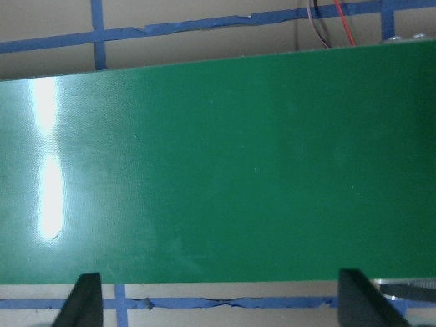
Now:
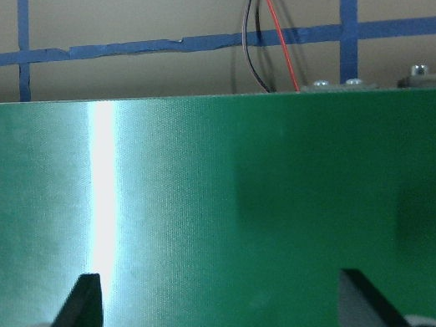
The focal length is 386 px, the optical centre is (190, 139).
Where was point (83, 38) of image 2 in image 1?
[159, 17]
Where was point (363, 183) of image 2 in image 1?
[434, 107]
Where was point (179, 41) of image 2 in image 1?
[249, 16]
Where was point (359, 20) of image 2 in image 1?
out of view
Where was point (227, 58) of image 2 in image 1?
[291, 29]
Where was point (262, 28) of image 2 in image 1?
[319, 4]
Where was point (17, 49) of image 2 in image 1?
[91, 30]
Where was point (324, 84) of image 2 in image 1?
hidden
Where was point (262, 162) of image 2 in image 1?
[358, 99]
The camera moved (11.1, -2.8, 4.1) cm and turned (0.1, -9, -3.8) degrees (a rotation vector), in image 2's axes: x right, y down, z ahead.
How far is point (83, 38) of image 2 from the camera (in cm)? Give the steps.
Match in image 1: (159, 17)
Lens distortion: small
Corrected for the turn = (159, 17) rotated by (-0.1, 9, 3.8) degrees = (228, 18)
Shift in x = 228 − 83 = 145 px
Pixels from centre = 228 − 190 = 38 px
Depth = (focal length × move right − pixels from centre × move ahead) / shift = (386 × 11.1 − 38 × 4.1) / 145 = (4284.6 − 155.8) / 145 = 4128.8 / 145 = 28.5 cm
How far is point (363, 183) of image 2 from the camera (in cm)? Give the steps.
Match in image 1: (434, 107)
Lens distortion: small
Corrected for the turn = (434, 107) rotated by (-0.1, 9, 3.8) degrees = (531, 124)
Shift in x = 531 − 363 = 168 px
Pixels from centre = 531 − 190 = 341 px
Depth = (focal length × move right − pixels from centre × move ahead) / shift = (386 × 11.1 − 341 × 4.1) / 168 = (4284.6 − 1398.1) / 168 = 2886.5 / 168 = 17.2 cm
